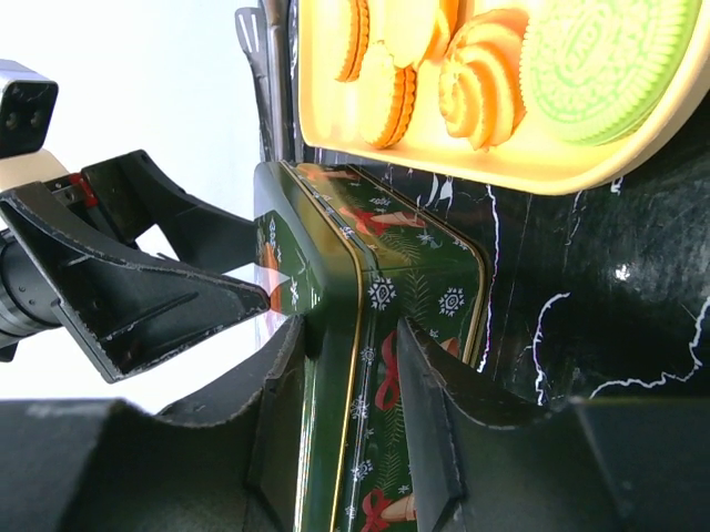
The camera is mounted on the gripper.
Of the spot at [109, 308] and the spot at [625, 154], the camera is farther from the spot at [109, 308].
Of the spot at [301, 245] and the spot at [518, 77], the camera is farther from the spot at [301, 245].
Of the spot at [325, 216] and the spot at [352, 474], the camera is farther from the spot at [325, 216].
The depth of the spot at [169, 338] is 22 centimetres.
